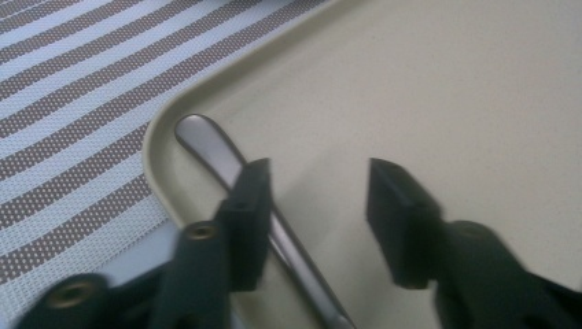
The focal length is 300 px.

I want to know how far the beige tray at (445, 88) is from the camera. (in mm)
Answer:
155
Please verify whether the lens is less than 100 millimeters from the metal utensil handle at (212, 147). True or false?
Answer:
false
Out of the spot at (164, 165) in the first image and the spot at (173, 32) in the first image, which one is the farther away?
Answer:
spot at (173, 32) in the first image
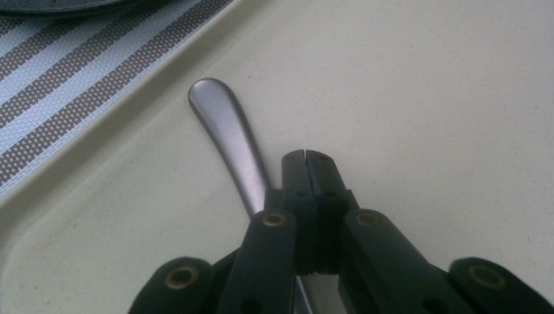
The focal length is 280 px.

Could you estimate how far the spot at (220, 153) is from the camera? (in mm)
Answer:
117
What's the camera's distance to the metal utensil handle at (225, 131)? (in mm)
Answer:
117
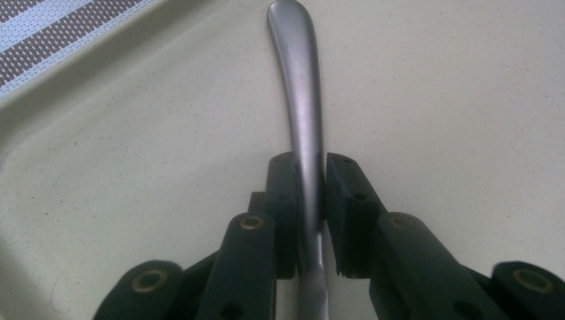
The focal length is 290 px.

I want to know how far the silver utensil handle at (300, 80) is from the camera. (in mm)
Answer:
101
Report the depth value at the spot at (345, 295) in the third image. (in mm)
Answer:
104
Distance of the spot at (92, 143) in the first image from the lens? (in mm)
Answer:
141
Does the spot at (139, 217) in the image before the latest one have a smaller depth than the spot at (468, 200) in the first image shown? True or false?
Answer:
true
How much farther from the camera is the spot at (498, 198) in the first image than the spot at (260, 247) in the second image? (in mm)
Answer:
73
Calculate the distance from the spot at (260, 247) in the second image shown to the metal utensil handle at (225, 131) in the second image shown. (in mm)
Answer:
66
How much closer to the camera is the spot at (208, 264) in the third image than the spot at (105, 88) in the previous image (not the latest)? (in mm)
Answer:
63
